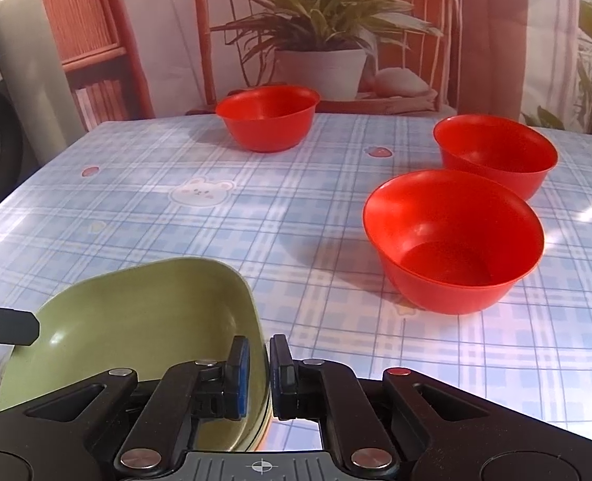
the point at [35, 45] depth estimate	99cm
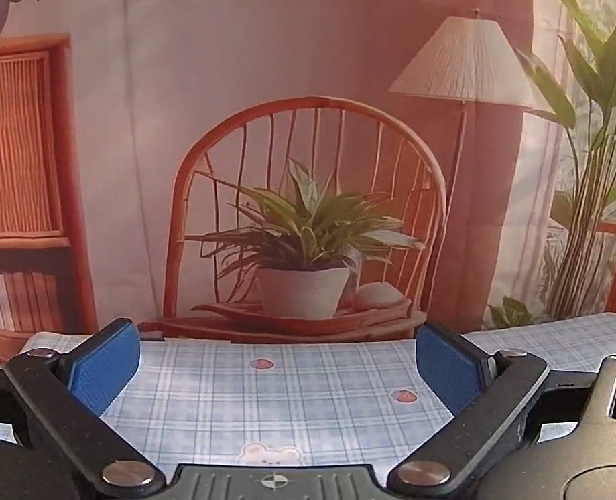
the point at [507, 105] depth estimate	69cm
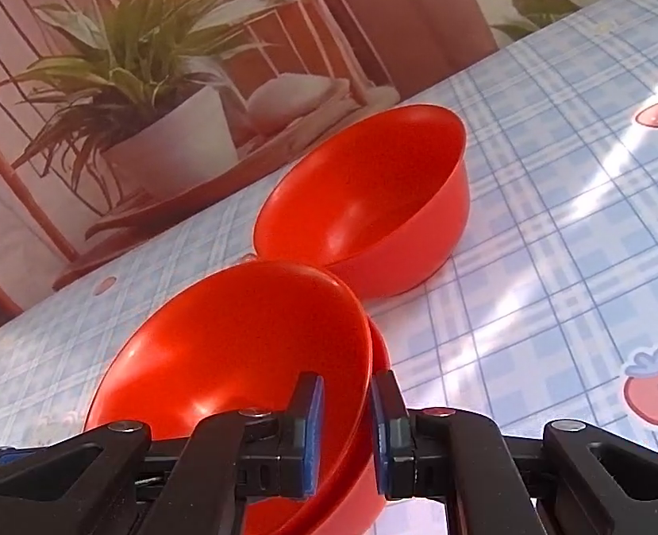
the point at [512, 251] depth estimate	26cm
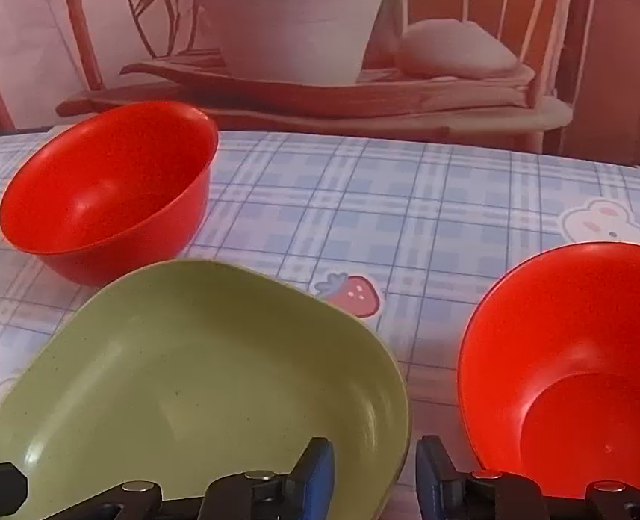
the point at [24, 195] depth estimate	27cm
